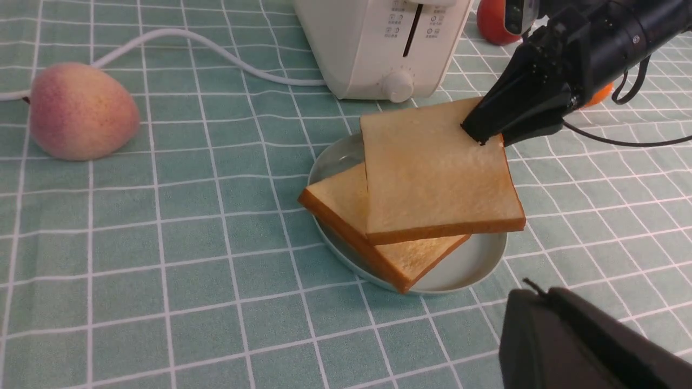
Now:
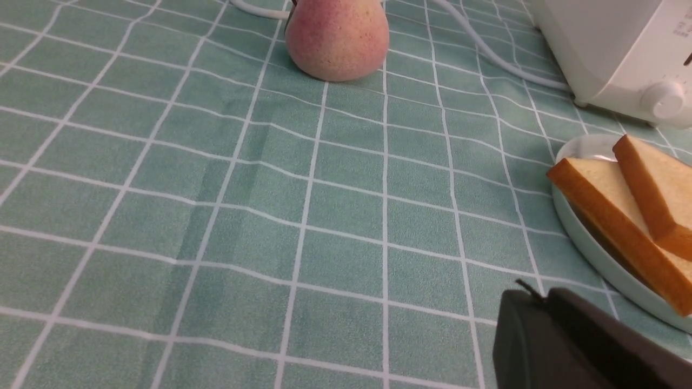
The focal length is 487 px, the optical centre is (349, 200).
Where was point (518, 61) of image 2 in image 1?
[283, 64]
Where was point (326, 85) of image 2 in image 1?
[91, 163]
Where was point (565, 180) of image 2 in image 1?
[310, 205]
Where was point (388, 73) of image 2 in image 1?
[154, 124]
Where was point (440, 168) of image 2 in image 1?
[212, 218]
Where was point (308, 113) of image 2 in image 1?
[77, 203]
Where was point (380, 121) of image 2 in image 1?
[151, 184]
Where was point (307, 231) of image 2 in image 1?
[94, 330]
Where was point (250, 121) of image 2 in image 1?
[18, 235]
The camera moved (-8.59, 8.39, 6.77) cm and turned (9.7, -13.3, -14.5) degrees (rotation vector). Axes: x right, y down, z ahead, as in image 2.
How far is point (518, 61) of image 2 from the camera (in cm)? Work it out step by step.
In image 1: (283, 64)
Lens distortion: small
Corrected for the turn = (283, 64) rotated by (-9.7, 13.3, 14.5) degrees = (421, 151)
Parallax in x = 421 - 518 = -97 px
Pixels from centre = 421 - 349 = 72 px
Depth = (focal length · move right - pixels from centre · move ahead) / parallax = (487 · (-8.59) - 72 · 6.77) / (-97) = (-4183.33 - 487.44) / (-97) = -4670.77 / (-97) = 48.2 cm
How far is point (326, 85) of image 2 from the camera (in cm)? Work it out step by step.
In image 1: (91, 163)
Lens distortion: small
Corrected for the turn = (91, 163) rotated by (-9.7, 13.3, 14.5) degrees = (228, 201)
Parallax in y = 201 - 85 = 116 px
Pixels from centre = 201 - 200 = 1 px
Depth = (focal length · move down - pixels from centre · move ahead) / parallax = (487 · 8.39 - 1 · 6.77) / 116 = (4085.93 - 6.77) / 116 = 4079.16 / 116 = 35.2 cm
